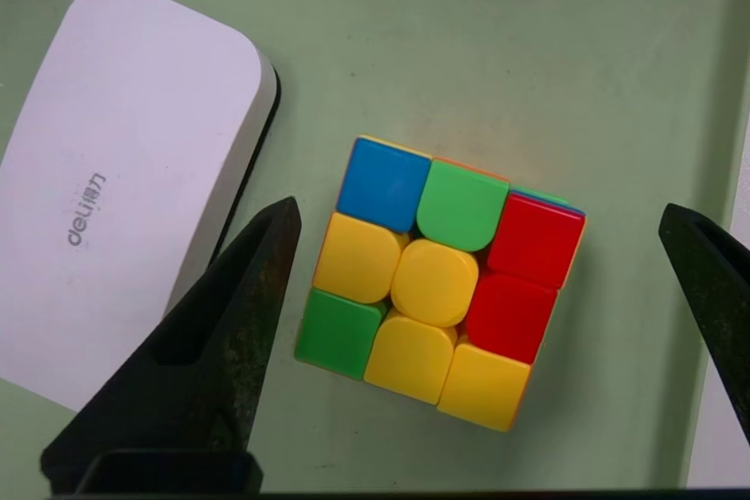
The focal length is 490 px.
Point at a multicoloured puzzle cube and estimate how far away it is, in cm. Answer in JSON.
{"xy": [449, 250], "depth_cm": 11.0}
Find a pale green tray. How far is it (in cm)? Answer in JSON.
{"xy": [553, 69], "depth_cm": 15.9}
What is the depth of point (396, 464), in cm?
17.5
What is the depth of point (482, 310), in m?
0.111
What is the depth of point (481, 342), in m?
0.112
